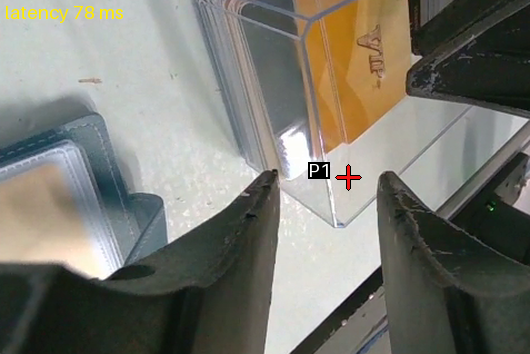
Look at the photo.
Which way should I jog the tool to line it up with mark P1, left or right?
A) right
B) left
A
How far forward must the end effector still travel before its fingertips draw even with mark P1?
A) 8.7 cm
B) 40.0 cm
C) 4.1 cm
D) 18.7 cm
A
